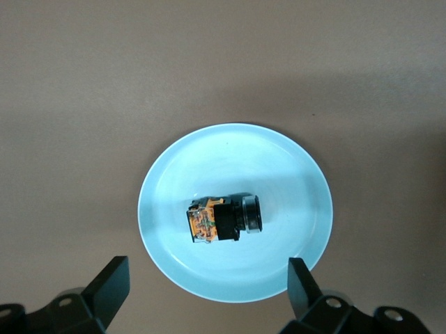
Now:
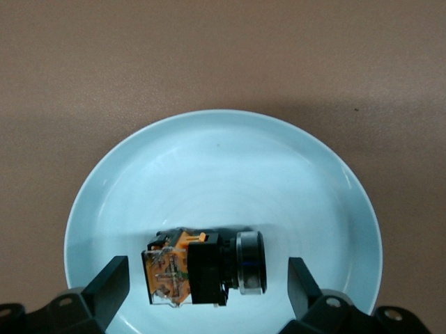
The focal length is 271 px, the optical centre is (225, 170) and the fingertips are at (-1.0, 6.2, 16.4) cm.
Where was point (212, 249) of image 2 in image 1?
[228, 207]
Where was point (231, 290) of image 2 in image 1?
[241, 231]
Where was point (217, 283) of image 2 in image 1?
[232, 227]
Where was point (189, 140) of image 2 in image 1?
[209, 142]
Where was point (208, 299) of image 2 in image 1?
[227, 237]
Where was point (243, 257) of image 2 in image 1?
[247, 211]
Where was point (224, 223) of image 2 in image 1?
[234, 191]
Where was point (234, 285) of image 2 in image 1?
[243, 228]
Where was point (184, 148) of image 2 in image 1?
[205, 147]
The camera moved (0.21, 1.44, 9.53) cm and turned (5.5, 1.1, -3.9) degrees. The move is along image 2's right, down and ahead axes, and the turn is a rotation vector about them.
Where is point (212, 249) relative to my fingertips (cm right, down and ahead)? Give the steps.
Match in image 1: (228, 207)
Lens distortion: small
With the camera's turn undone = (228, 207) rotated by (-5.5, -1.1, 3.9) degrees = (219, 234)
Parallax in y = 234 - 249 = -15 px
Pixels from centre = 234 - 170 = 64 px
Depth = (focal length · move down - pixels from centre · move ahead) / parallax = (271 · 1.44 - 64 · 9.53) / (-15) = (390.24 - 609.92) / (-15) = -219.68 / (-15) = 14.6 cm
Right of the camera = (x - centre x) · depth / focal length = (212 - 225) · 14.6 / 271 = -0.7 cm
Down from the camera = (y - centre y) · depth / focal length = (249 - 170) · 14.6 / 271 = 4.3 cm
Offset = (right, down, depth) - fingertips = (-0.7, 4.3, 14.6) - (-1.0, 6.2, 16.4) = (0.3, -1.9, -1.8) cm
Would closing now pinch that exact spot? no
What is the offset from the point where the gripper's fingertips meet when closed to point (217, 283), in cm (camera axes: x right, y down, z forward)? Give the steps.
Match in image 1: (232, 227)
Lens distortion: small
With the camera's turn undone = (232, 227) rotated by (-5.5, -1.1, 3.9) degrees = (222, 255)
Parallax in y = 255 - 283 = -28 px
Pixels from centre = 255 - 170 = 85 px
Depth = (focal length · move down - pixels from centre · move ahead) / parallax = (271 · 1.44 - 85 · 9.53) / (-28) = (390.24 - 810.05) / (-28) = -419.81 / (-28) = 15.0 cm
Right of the camera = (x - centre x) · depth / focal length = (217 - 225) · 15.0 / 271 = -0.4 cm
Down from the camera = (y - centre y) · depth / focal length = (283 - 170) · 15.0 / 271 = 6.3 cm
Offset = (right, down, depth) - fingertips = (-0.4, 6.3, 15.0) - (-1.0, 6.2, 16.4) = (0.6, 0.1, -1.4) cm
Would closing now pinch that exact spot? yes
